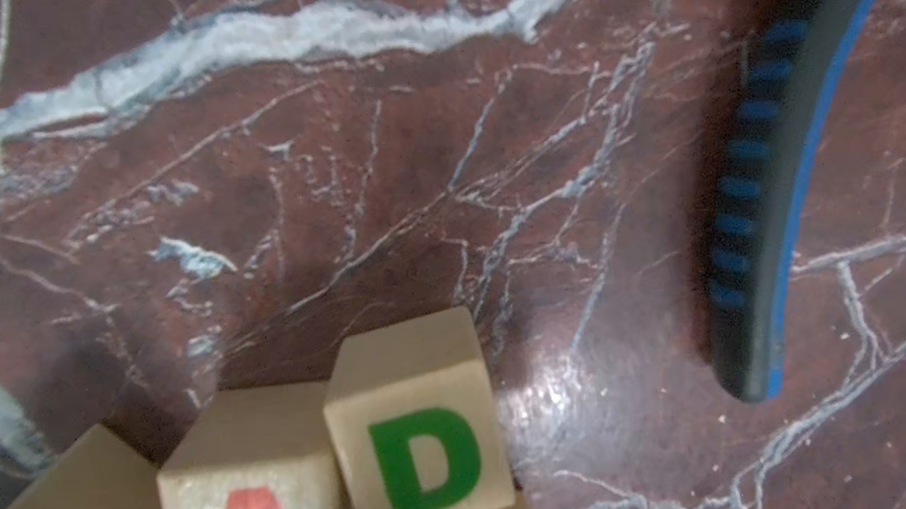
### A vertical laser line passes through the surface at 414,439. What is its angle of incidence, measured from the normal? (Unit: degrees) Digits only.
0

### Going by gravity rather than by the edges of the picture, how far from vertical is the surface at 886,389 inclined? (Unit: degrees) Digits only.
90

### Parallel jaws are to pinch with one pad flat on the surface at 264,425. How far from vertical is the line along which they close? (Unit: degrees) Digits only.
90

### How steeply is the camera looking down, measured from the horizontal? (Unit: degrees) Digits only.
76

